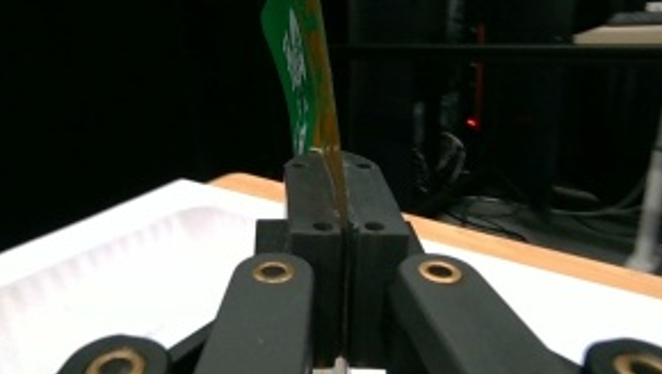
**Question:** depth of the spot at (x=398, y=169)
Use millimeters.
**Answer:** 1751

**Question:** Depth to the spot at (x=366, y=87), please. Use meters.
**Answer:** 1.578

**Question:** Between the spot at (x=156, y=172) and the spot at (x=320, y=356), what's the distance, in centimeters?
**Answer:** 142.6

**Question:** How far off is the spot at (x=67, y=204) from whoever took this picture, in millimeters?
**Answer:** 1217

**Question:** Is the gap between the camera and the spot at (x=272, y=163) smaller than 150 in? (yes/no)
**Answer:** Yes.

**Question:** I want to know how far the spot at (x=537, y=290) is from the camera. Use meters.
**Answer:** 0.437

